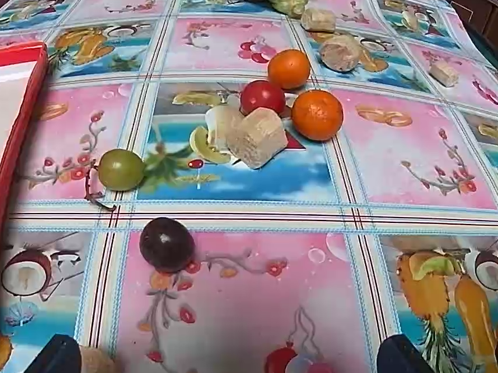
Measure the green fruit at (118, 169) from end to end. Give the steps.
Real size ≈ 2.7 cm
Opposite edges: (97, 169), (144, 169)
Apparent size = 144 - 97 = 47 px
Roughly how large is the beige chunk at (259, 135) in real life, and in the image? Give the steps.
Real size ≈ 3.7 cm
Opposite edges: (235, 156), (280, 119)
Apparent size = √((280 - 235)² + (156 - 119)²) = 58 px
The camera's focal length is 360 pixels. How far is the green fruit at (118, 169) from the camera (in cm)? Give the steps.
Distance = focal length · real size / apparent size = 360 · 2.7 / 47 = 20.7 cm
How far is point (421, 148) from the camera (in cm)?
24.8
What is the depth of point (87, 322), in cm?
16.2
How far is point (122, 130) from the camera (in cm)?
24.0
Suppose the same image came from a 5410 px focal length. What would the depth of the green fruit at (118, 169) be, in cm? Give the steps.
Distance = focal length · real size / apparent size = 5410 · 2.7 / 47 = 310.8 cm
